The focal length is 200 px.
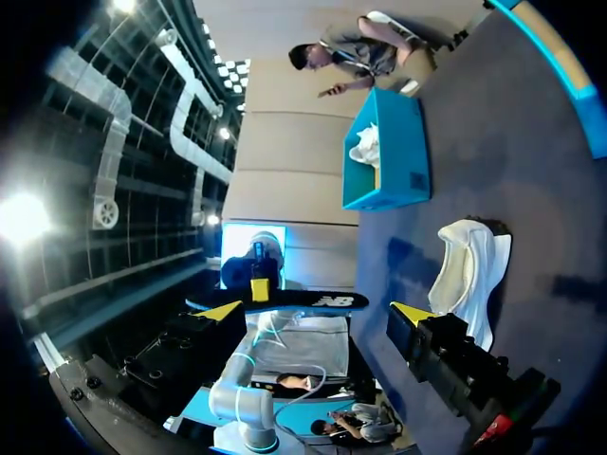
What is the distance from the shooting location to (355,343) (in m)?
0.911

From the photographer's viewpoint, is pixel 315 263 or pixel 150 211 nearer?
pixel 315 263

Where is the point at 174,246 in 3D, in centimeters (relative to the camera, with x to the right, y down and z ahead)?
(-395.9, 38.6, 453.1)

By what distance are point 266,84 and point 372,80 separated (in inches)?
63.29

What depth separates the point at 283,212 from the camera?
6.811 feet

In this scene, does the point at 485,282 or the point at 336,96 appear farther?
the point at 336,96

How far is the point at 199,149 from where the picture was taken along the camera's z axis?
4430mm

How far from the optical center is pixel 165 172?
12.163 ft

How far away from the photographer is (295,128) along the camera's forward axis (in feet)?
7.325

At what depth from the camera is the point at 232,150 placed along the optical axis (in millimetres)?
5467

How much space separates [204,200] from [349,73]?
566.0 cm

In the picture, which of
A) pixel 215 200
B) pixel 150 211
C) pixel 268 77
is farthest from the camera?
pixel 215 200

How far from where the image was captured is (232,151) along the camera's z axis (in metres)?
5.485

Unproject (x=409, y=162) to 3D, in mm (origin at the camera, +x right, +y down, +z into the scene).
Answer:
(218, -167, 418)

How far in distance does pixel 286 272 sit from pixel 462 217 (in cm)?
190.3

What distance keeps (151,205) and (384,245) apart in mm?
5014

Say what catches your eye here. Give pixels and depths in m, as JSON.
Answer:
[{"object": "insole", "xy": [285, 301], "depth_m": 0.269}, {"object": "shoe", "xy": [470, 261], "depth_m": 0.208}]

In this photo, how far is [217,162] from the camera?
533.6 centimetres
